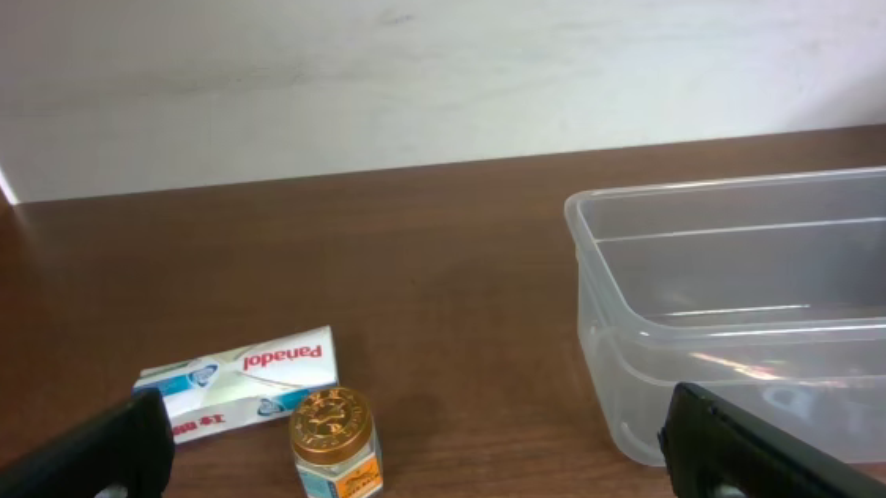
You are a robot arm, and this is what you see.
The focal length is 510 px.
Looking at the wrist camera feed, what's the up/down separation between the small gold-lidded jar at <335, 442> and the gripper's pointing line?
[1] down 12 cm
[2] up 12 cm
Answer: [1] down 12 cm
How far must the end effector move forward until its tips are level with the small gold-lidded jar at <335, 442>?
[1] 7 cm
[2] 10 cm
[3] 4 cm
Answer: [2] 10 cm
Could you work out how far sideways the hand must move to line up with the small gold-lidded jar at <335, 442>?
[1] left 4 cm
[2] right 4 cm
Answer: [1] left 4 cm
